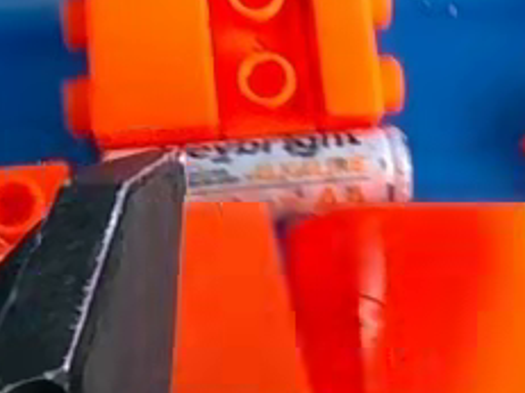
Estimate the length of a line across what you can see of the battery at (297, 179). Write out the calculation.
True span ≈ 1.2 cm
Edge pixels: (294, 137), (300, 214)
Apparent span = √((300 - 294)² + (214 - 137)²) = 77 px
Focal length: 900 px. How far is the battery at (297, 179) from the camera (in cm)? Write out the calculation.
Distance from the camera = focal length · true span / apparent span = 900 · 1.2 / 77 = 14.0 cm
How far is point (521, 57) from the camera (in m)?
0.164
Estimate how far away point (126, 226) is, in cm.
8.1
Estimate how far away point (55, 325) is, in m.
0.068
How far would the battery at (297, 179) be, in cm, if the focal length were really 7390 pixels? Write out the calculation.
Distance from the camera = focal length · true span / apparent span = 7390 · 1.2 / 77 = 115.2 cm
